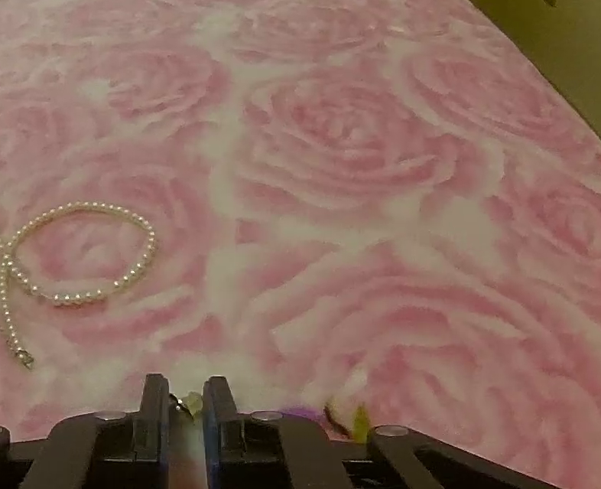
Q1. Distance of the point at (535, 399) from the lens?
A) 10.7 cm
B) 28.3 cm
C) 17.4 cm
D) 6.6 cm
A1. C) 17.4 cm

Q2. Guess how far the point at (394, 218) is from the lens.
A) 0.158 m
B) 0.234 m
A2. B) 0.234 m

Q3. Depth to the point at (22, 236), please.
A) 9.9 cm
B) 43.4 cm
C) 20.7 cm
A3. C) 20.7 cm

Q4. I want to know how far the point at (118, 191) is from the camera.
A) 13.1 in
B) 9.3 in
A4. B) 9.3 in

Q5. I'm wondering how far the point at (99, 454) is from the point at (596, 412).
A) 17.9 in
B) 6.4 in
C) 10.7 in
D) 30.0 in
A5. B) 6.4 in

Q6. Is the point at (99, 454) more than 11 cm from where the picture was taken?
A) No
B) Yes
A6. A) No

